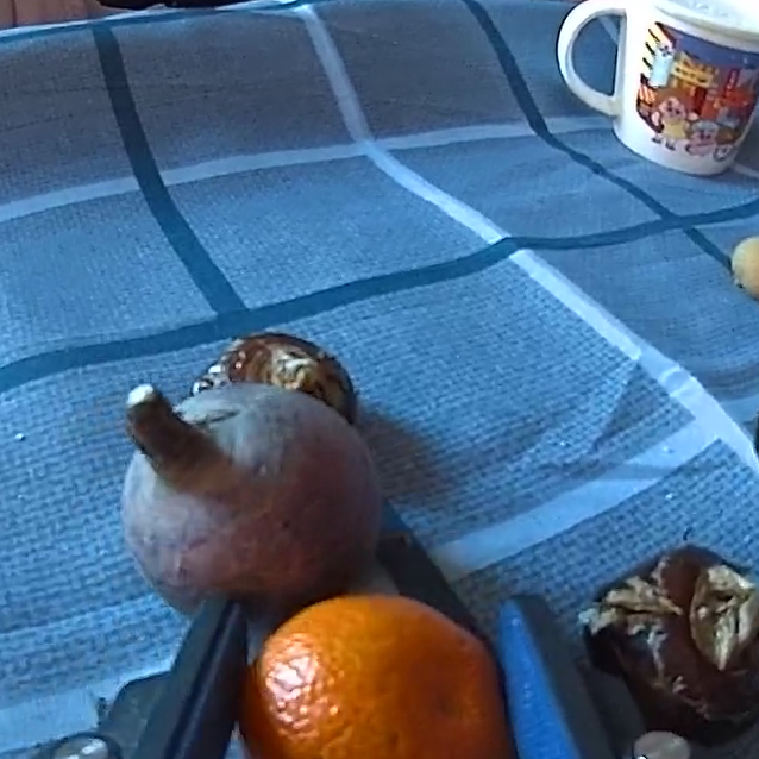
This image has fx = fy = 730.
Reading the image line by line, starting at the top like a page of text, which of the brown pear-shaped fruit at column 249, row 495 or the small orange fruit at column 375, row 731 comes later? the small orange fruit
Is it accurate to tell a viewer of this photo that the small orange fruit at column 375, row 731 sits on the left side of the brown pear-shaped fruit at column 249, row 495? no
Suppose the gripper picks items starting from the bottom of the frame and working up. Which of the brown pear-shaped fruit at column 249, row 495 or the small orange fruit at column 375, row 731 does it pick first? the small orange fruit
